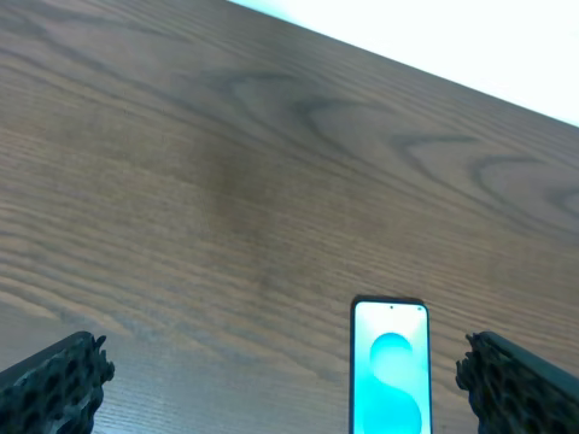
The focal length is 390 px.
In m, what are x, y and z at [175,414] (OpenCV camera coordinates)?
(-0.092, 0.158, 0.310)

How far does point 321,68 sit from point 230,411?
34.9 centimetres

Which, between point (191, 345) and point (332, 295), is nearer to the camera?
point (191, 345)

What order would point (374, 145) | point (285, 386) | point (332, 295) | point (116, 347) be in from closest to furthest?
1. point (116, 347)
2. point (285, 386)
3. point (332, 295)
4. point (374, 145)

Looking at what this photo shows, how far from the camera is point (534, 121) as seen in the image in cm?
47.9

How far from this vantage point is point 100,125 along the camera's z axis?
35.4 cm

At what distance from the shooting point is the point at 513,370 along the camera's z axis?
7.7 centimetres

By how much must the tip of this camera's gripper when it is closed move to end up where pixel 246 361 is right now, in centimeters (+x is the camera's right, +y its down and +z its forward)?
(-3.3, 8.9, 23.8)

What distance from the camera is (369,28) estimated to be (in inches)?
16.56

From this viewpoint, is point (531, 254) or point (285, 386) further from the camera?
point (531, 254)

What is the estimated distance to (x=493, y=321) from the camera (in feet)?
1.31

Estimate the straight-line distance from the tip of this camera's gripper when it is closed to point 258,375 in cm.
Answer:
25.9

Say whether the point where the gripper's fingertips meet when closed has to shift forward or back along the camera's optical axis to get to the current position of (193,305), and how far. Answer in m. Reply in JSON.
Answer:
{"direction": "forward", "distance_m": 0.239}

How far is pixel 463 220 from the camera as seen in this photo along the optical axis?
42.0cm

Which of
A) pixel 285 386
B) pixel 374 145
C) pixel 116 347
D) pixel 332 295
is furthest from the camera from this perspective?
pixel 374 145

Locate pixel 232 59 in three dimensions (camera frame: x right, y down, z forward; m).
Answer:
(-0.060, -0.163, 0.403)

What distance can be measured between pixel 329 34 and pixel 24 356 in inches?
16.74

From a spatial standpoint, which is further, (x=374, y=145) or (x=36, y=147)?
(x=374, y=145)

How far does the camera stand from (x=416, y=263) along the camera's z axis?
1.293 ft

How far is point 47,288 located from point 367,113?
0.35 m

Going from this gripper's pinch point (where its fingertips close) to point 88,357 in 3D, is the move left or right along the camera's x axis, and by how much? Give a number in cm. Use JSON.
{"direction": "left", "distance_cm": 4.5}

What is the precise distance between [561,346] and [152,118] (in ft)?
1.55

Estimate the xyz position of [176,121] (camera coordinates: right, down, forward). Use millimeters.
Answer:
(-108, -92, 373)

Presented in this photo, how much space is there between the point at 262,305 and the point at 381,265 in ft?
0.41

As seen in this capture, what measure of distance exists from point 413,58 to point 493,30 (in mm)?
85

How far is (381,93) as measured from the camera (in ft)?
1.43

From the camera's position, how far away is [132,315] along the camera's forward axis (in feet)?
1.05
